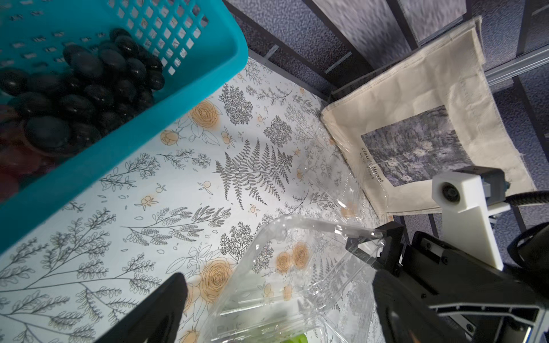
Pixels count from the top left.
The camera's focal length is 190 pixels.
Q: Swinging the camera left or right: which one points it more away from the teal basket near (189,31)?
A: Right.
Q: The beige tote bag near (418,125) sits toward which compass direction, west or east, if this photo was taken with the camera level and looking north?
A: East.
